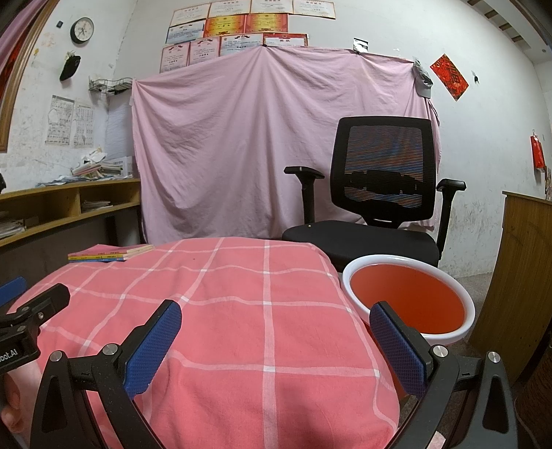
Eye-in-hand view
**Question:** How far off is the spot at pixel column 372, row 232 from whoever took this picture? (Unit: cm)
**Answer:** Depth: 71.1 centimeters.

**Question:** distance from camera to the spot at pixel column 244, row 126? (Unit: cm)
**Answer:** About 114.4 centimeters from the camera.

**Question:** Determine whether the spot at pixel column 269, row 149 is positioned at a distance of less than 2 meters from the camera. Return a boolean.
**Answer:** true

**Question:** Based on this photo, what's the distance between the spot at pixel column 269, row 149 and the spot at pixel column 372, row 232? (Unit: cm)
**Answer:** approx 69.8 centimeters

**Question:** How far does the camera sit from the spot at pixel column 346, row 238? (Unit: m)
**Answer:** Maybe 0.660 meters.

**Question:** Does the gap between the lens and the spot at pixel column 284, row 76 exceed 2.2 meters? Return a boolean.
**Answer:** false

